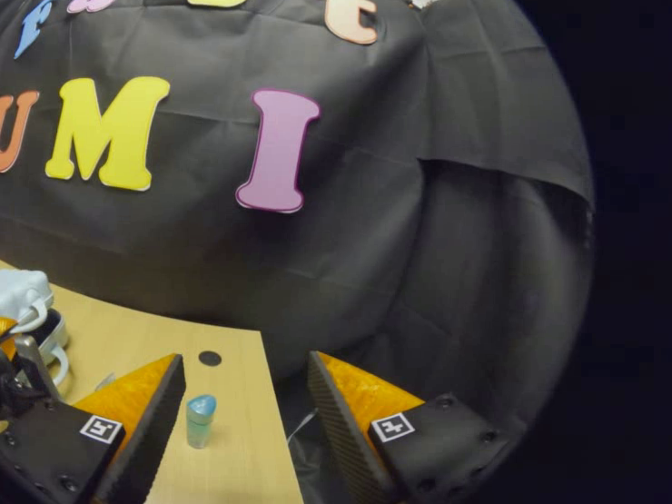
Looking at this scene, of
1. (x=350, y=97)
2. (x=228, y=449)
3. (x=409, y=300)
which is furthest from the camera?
(x=409, y=300)

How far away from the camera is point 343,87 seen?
2.207 feet

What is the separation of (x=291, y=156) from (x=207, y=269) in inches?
14.99

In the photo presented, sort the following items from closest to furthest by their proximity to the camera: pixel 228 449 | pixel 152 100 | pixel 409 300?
pixel 228 449, pixel 152 100, pixel 409 300

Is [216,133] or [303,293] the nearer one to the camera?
[216,133]

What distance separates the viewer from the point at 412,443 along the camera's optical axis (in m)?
0.069

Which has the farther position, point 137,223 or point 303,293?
point 303,293

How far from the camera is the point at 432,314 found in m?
0.847

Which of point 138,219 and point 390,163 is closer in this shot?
point 138,219

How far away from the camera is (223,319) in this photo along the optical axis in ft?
2.507

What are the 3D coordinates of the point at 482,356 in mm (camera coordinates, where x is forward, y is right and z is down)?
(695, 424, 305)

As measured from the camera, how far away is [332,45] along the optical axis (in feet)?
2.074

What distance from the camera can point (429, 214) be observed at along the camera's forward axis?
89.2 centimetres

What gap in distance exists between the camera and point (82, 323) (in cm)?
51.7

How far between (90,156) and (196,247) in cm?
38.7

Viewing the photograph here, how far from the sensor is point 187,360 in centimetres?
58.5

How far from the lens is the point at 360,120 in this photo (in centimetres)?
73.3

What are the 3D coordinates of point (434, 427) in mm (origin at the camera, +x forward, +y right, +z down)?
(77, 38, 61)

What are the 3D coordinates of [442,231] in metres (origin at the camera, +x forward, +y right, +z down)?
(0.852, 0.324, -0.068)

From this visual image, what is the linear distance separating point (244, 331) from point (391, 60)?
100.9cm

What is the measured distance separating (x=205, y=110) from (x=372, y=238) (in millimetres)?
583

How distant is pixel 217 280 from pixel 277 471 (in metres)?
0.546

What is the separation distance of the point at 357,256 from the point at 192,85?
0.668 m
